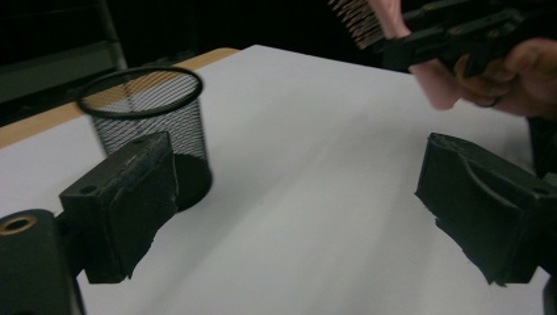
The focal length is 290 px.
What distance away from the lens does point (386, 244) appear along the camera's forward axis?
22.3 cm

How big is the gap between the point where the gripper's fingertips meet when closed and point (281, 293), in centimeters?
11.9

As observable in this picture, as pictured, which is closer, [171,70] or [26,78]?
[171,70]

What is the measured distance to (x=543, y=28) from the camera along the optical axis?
0.193 metres

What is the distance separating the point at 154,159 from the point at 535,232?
96 millimetres

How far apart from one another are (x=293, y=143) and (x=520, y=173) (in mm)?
266

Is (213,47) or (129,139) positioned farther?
(213,47)

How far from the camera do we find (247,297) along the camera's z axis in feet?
0.616

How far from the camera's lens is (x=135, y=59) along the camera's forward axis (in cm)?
219.3

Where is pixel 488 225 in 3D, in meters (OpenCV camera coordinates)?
(0.052, 0.017, 0.070)

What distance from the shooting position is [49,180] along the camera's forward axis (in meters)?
0.274

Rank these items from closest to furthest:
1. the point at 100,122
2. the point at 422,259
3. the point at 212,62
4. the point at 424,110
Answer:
the point at 100,122 → the point at 422,259 → the point at 424,110 → the point at 212,62

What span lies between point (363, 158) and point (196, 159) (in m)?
0.178

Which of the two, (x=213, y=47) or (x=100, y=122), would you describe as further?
(x=213, y=47)

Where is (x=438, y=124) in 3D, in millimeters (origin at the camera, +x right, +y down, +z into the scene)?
(210, -44, 373)

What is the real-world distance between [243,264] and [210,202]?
0.070m

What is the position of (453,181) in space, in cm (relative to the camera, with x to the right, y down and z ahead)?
(5.0, 0.7, 8.0)

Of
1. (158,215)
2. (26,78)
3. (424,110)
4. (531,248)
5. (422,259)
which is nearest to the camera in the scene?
(531,248)

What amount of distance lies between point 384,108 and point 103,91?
34.2 cm

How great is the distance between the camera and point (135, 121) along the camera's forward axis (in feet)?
0.602

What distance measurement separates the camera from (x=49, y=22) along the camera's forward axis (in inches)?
53.98

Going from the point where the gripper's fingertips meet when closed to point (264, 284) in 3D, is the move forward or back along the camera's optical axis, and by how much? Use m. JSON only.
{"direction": "forward", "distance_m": 0.083}

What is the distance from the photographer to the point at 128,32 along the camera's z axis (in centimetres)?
205.5

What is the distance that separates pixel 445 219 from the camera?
0.084 meters

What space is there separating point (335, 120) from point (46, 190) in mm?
323

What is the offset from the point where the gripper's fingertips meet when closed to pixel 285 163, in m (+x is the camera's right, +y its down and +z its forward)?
(-0.002, 0.004, 0.191)

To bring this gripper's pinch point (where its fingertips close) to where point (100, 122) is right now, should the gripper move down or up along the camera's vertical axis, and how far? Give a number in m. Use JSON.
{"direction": "up", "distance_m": 0.025}
